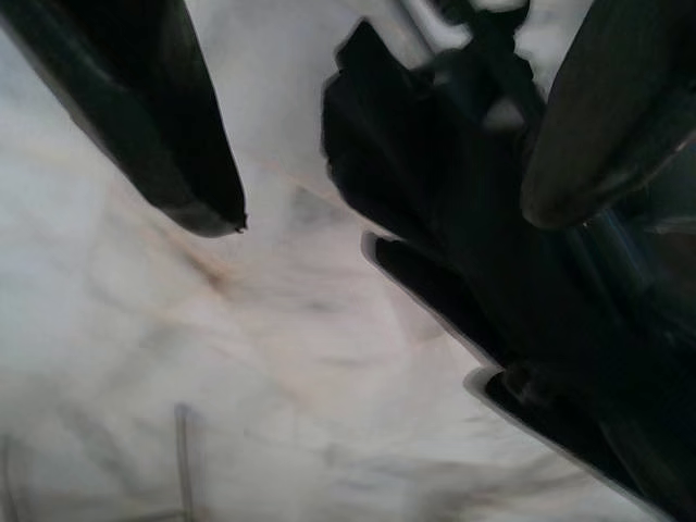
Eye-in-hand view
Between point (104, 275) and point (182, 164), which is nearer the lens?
point (182, 164)
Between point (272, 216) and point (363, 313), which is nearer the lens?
point (272, 216)
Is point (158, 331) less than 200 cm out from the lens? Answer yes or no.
yes
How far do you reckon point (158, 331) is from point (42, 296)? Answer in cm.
21.9 cm
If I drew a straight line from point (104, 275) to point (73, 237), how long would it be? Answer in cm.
8.8 cm
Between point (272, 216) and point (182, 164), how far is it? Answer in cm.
75.3 cm
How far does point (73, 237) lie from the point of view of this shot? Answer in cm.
79.3 cm
